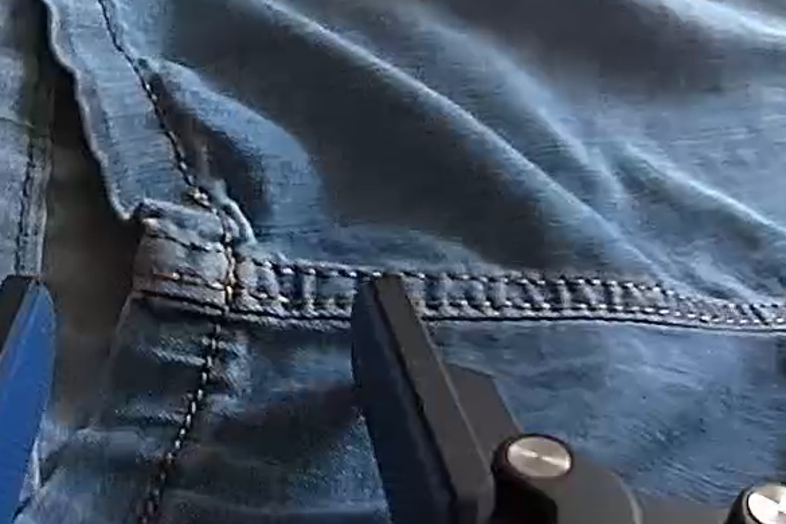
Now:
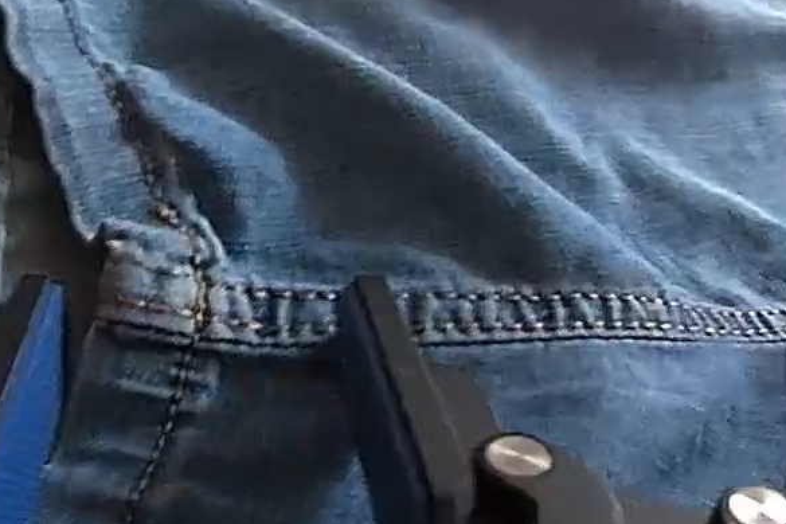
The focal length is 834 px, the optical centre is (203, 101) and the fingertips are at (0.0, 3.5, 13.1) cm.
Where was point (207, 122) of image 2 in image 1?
[235, 116]
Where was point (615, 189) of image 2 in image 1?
[615, 191]
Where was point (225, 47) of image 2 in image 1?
[250, 48]
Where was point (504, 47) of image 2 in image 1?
[510, 55]
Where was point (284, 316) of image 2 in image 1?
[309, 290]
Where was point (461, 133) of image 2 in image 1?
[471, 131]
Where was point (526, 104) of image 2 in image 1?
[529, 108]
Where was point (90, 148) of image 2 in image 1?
[127, 135]
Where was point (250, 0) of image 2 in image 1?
[274, 5]
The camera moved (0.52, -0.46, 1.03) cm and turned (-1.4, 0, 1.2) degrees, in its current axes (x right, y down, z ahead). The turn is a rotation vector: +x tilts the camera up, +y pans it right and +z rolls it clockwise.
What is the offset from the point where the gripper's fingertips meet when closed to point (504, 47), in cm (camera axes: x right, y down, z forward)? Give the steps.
Same point in image 1: (510, 55)
Lens distortion: small
Corrected for the turn = (510, 55) rotated by (1.4, 0, -1.2) degrees = (509, 28)
Shift in y = 28 - 47 = -19 px
Pixels from centre = 28 - 101 = -73 px
Depth = (focal length * move down - pixels from centre * move ahead) / shift = (834 * (-0.46) - (-73) * 1.03) / (-19) = (-383.64 - (-75.19)) / (-19) = -308.45 / (-19) = 16.2 cm
Right of the camera ~ 6.2 cm
Down from the camera ~ -1.1 cm
Offset = (right, down, depth) - fingertips = (6.2, -1.1, 16.2) - (0.0, 3.5, 13.1) = (6.2, -4.6, 3.1) cm
Between the fingers? no
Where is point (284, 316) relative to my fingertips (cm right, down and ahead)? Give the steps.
Same point in image 1: (309, 290)
Lens distortion: small
Corrected for the turn = (309, 290) rotated by (1.4, 0, -1.2) degrees = (312, 266)
Shift in y = 266 - 316 = -50 px
Pixels from centre = 266 - 101 = 165 px
Depth = (focal length * move down - pixels from centre * move ahead) / shift = (834 * (-0.46) - 165 * 1.03) / (-50) = (-383.64 - 169.95) / (-50) = -553.59 / (-50) = 11.1 cm
Right of the camera = (x - centre x) * depth / focal length = (284 - 203) * 11.1 / 834 = 1.1 cm
Down from the camera = (y - centre y) * depth / focal length = (316 - 101) * 11.1 / 834 = 2.9 cm
Offset = (right, down, depth) - fingertips = (1.1, 2.9, 11.1) - (0.0, 3.5, 13.1) = (1.1, -0.6, -2.0) cm
Between the fingers? maybe
